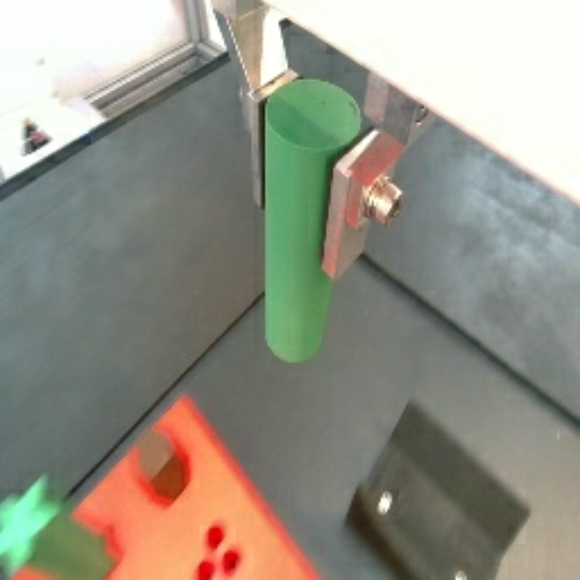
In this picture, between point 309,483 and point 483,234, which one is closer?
point 309,483

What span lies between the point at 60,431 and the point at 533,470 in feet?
1.55

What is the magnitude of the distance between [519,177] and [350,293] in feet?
0.72

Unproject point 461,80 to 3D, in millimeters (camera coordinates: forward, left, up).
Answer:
(70, -35, 32)

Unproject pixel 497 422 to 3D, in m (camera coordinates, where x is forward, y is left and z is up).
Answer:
(0.382, -0.233, -0.106)

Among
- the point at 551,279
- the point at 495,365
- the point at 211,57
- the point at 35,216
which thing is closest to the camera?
the point at 35,216

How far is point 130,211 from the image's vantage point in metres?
0.38

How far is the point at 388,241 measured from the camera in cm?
47.3

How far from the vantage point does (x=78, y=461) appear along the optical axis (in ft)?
1.15

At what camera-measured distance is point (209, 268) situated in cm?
42.8

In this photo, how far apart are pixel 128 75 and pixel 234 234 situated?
1.913ft

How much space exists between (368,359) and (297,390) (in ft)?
0.29

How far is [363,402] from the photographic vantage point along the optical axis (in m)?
0.40

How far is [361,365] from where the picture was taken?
16.49 inches

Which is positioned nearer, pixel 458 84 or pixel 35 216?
pixel 458 84

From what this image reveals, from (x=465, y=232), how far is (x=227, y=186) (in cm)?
29.4

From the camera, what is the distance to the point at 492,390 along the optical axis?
1.312 ft

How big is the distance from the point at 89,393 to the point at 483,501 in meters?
0.39

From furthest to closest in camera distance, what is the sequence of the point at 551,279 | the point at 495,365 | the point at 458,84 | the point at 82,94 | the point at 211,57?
the point at 211,57, the point at 82,94, the point at 495,365, the point at 551,279, the point at 458,84

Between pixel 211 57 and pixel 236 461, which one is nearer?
pixel 236 461

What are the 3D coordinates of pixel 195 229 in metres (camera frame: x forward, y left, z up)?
(0.419, 0.103, 0.055)

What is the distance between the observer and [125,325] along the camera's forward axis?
0.38 metres

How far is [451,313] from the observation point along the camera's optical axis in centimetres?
43.2
